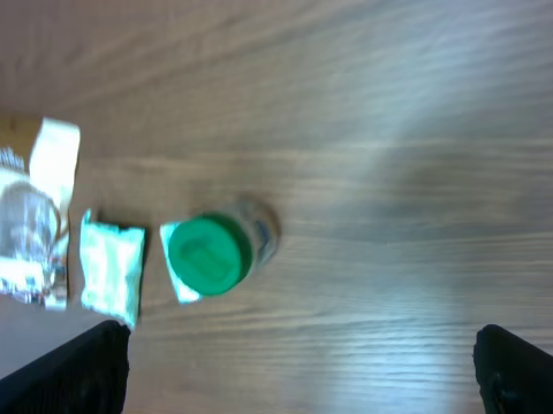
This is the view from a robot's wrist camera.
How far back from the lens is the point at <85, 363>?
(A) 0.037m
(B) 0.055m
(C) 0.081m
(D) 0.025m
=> C
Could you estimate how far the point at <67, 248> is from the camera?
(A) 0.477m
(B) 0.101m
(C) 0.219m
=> A
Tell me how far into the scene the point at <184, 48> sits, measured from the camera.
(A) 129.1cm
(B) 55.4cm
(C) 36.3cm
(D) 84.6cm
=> C
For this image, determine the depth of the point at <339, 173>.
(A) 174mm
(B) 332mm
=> B
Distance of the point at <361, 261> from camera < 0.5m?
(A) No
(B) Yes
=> B
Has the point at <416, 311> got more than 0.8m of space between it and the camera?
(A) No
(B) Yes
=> A
